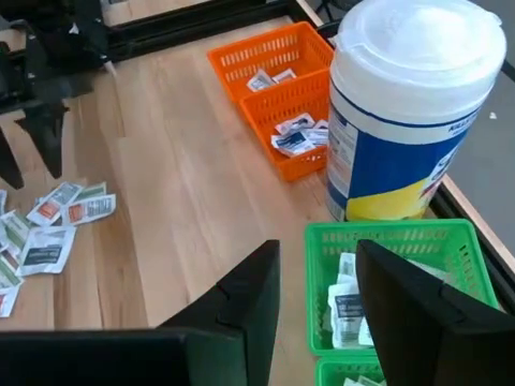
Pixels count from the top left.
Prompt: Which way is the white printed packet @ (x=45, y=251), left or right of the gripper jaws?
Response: left

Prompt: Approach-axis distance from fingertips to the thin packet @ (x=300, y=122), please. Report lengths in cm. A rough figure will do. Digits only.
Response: 36

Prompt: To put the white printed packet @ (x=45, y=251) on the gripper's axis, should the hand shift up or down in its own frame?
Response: down

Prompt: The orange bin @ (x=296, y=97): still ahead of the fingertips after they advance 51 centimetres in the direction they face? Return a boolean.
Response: false

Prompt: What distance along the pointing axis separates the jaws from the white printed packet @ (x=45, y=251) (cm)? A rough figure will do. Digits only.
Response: 23

